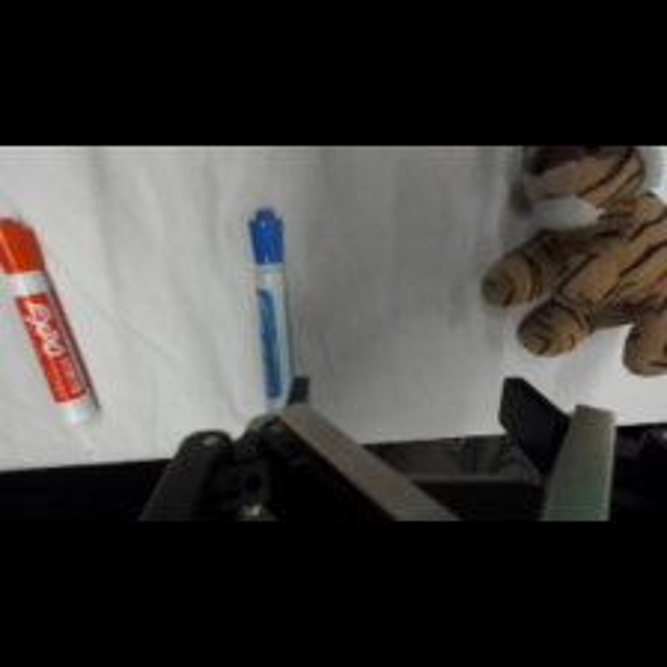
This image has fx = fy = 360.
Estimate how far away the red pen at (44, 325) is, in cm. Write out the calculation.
Physical span ≈ 12.2 cm
Endpoints: (7, 222), (80, 421)
Apparent span = √((80 − 7)² + (421 − 222)²) = 212 px
Distance from the camera = focal length × physical span ÷ apparent span = 360 × 12.2 ÷ 212 = 20.7 cm
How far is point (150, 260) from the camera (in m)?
0.213
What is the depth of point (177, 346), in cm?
23.0
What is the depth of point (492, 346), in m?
0.247
